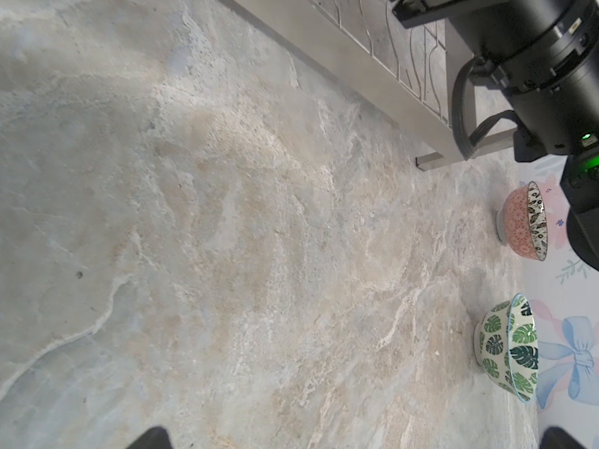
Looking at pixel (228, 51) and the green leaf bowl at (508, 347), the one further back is the green leaf bowl at (508, 347).
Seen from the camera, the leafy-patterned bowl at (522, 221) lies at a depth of 504 mm.
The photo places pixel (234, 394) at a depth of 223 mm.
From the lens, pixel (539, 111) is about 188 mm away.
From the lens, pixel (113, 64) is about 203 mm away.
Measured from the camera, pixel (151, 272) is 202 mm away.
